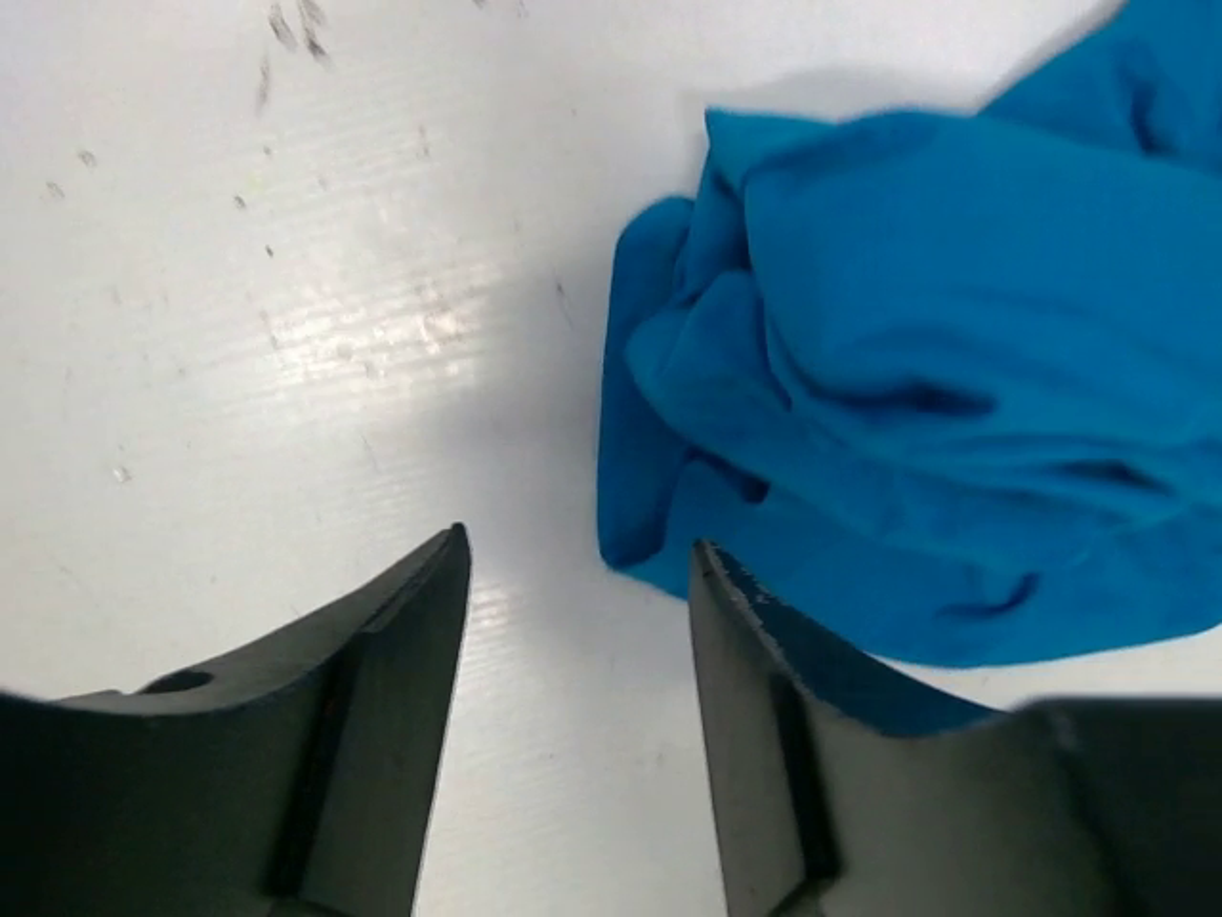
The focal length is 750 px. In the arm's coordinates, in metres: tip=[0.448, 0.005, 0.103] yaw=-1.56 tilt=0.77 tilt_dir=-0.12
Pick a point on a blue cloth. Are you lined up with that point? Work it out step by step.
Blue cloth: pixel (913, 363)
Going straight down, the gripper lands at: (558, 483)
Offset right in the picture ≈ 0.079 m
Offset up in the picture ≈ 0.037 m
Picture right, in the arm's axes = (cos(yaw), sin(yaw)) = (cos(-1.56), sin(-1.56)) = (0.011, -1.000)
Picture up, in the arm's axes = (-sin(yaw), cos(yaw)) = (1.000, 0.011)
Move = offset right × picture right + offset up × picture up = 0.079 × (0.011, -1.000) + 0.037 × (1.000, 0.011) = (0.038, -0.079) m
Target = tip + move = (0.448, 0.005) + (0.038, -0.079) = (0.486, -0.074) m
Length of the move = √(0.038² + (-0.079)²) = 0.088 m
Lined up (within 0.02 m)? 0.088 ≥ 0.02, so no
